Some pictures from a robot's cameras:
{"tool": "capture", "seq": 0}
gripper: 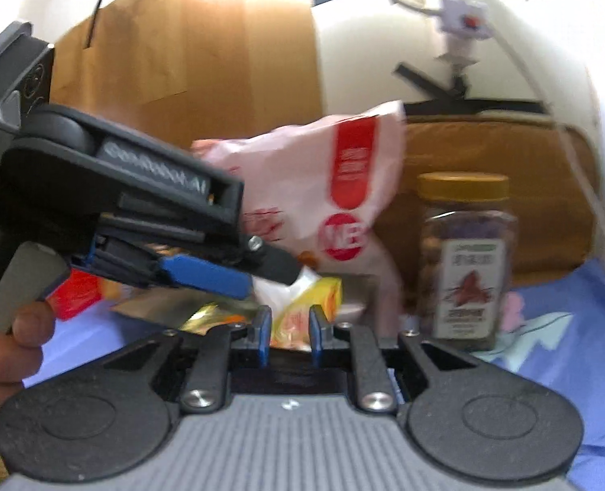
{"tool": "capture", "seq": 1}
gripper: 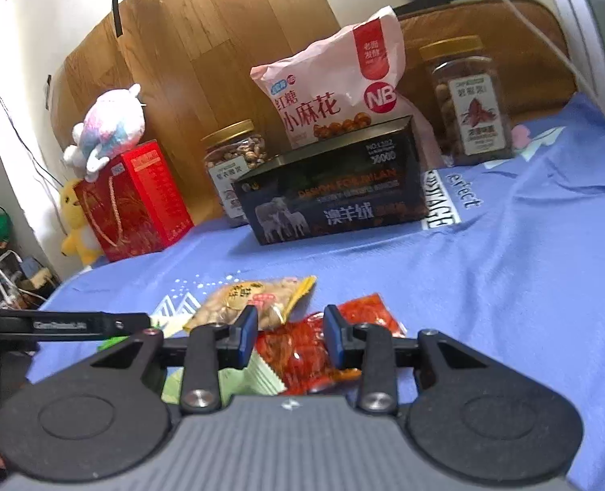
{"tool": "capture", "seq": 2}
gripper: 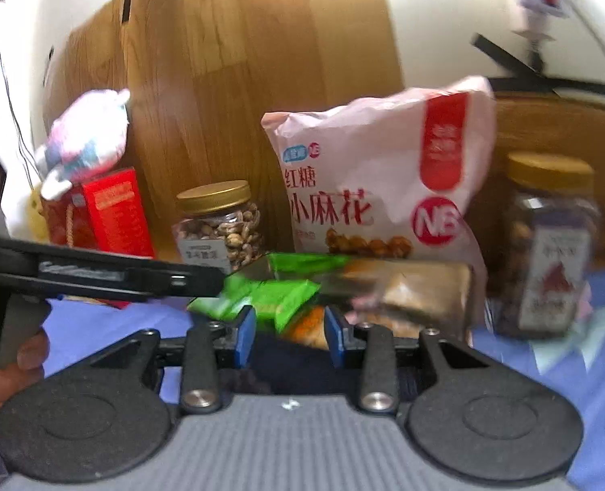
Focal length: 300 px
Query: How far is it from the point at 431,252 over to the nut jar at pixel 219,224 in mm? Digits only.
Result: 215
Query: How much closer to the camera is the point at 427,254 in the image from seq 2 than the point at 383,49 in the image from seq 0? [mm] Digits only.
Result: 55
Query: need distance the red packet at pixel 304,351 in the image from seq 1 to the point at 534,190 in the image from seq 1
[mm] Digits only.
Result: 225
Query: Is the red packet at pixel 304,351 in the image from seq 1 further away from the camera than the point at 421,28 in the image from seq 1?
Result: No.
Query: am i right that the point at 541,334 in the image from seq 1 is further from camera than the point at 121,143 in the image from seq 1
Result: No.
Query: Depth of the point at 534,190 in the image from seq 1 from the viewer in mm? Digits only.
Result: 194
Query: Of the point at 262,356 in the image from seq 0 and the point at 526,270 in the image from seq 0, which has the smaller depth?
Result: point at 262,356 in the image from seq 0
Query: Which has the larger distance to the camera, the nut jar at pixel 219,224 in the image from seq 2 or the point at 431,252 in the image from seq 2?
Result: nut jar at pixel 219,224 in the image from seq 2
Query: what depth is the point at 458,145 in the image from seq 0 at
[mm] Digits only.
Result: 285
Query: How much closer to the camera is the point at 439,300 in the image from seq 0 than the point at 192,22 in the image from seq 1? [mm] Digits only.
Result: 147
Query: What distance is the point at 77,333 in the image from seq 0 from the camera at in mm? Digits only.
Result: 311
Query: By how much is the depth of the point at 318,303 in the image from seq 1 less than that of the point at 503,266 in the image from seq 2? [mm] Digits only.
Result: 32
